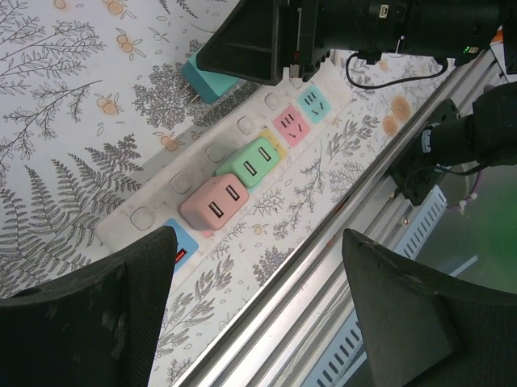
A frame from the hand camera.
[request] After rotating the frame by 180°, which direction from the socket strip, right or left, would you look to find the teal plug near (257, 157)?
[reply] left
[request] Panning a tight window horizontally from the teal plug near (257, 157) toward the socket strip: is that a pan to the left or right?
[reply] left
